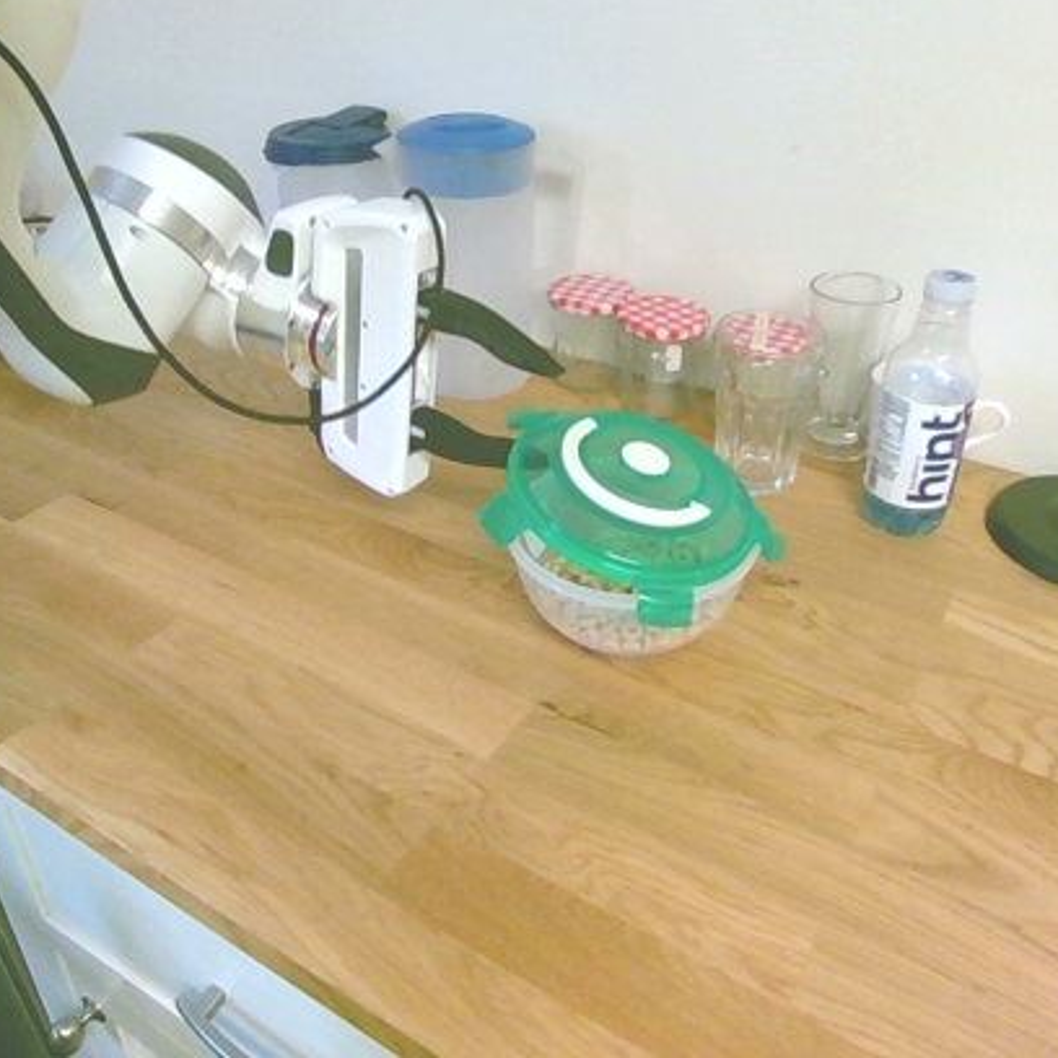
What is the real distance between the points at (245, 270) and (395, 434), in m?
0.148
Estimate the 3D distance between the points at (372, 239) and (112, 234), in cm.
15.2
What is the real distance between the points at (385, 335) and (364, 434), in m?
0.081
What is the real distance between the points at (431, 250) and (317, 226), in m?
0.073
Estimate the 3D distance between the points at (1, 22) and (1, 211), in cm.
9.9
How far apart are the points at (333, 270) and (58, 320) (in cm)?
16.5
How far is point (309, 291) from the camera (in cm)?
66.4
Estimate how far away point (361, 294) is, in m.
0.649
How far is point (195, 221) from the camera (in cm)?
62.5
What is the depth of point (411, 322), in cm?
64.2
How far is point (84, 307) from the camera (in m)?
0.583
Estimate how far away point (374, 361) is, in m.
0.666
